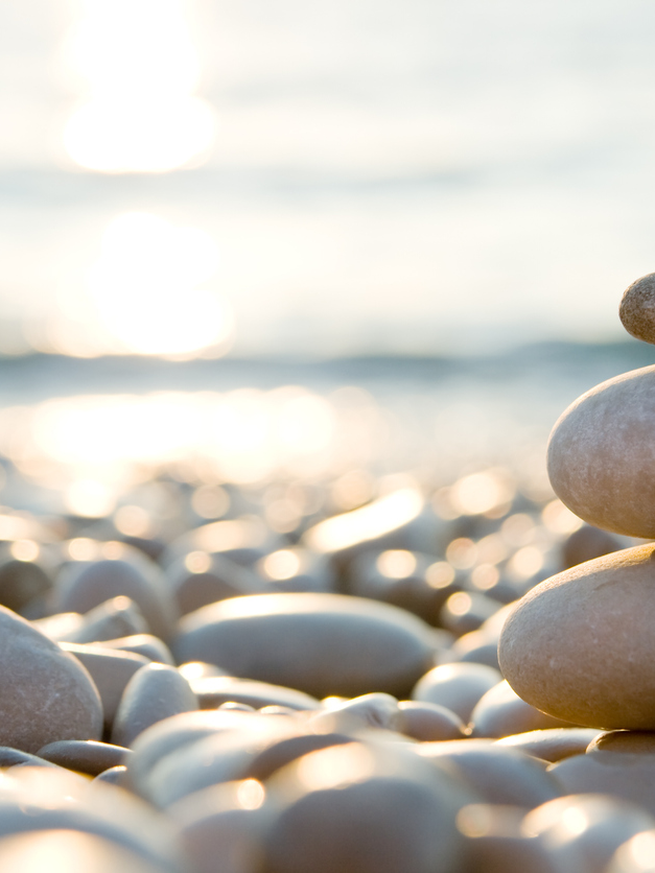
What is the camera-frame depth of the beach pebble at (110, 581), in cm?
81.9
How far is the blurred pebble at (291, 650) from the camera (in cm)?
79.3
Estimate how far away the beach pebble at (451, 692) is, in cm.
74.1
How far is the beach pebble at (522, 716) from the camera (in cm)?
70.0
